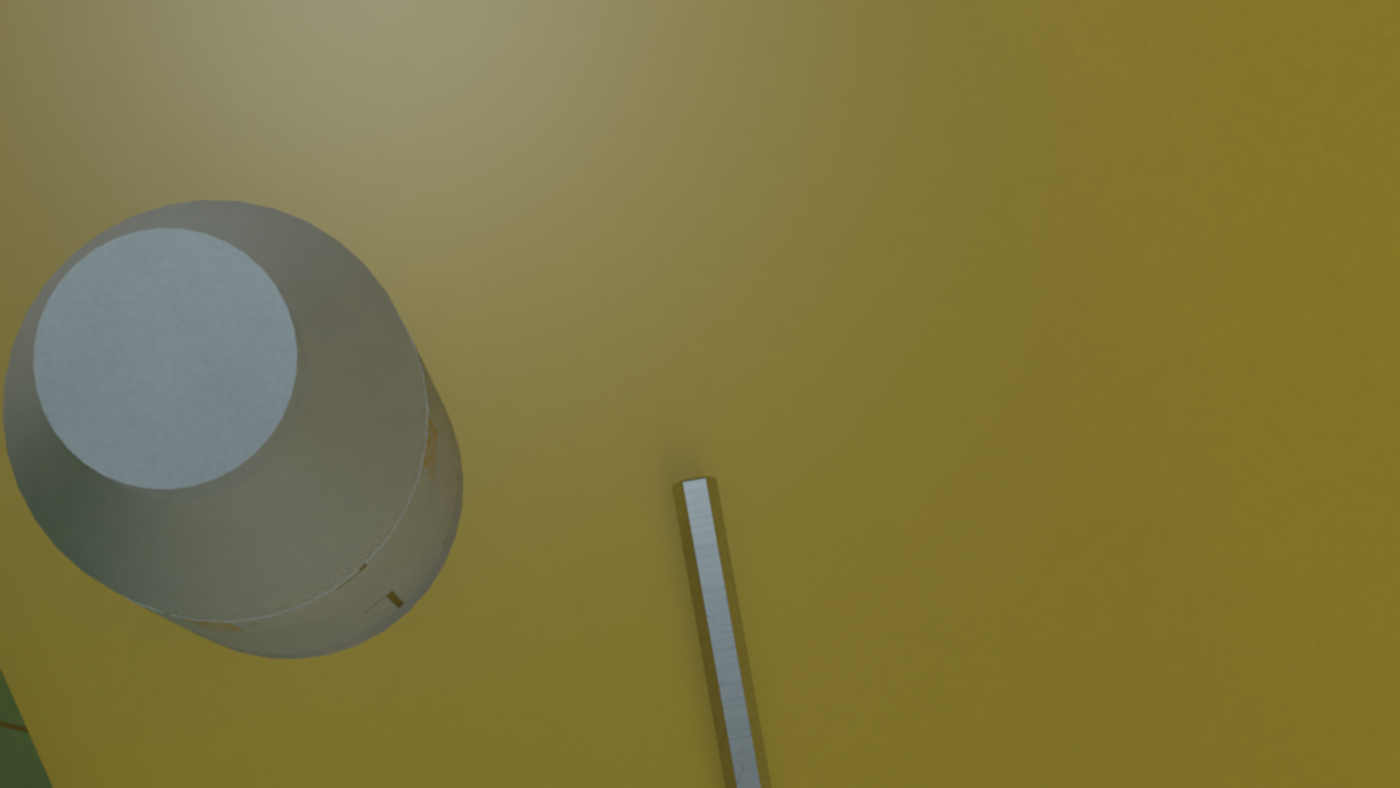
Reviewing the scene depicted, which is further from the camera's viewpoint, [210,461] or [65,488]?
[65,488]

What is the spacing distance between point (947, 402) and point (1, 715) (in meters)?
0.148

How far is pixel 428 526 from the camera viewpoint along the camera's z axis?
0.552m

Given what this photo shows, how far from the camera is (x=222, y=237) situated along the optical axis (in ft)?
1.592

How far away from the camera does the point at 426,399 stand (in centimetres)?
51.4

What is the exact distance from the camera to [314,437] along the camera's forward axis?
476 mm

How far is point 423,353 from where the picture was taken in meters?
0.605

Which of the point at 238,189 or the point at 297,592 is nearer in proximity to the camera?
the point at 297,592

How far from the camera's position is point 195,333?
454 mm

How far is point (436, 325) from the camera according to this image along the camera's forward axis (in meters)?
0.606

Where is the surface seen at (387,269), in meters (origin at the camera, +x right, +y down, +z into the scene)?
(-0.048, -0.019, 0.607)

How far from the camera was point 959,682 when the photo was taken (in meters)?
0.600

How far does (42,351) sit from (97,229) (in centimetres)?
15.6

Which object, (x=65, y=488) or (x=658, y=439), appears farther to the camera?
(x=658, y=439)

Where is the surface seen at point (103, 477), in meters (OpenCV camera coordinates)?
(-0.071, 0.010, 0.473)

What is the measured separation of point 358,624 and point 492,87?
0.091m

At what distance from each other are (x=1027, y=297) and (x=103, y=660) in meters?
0.150
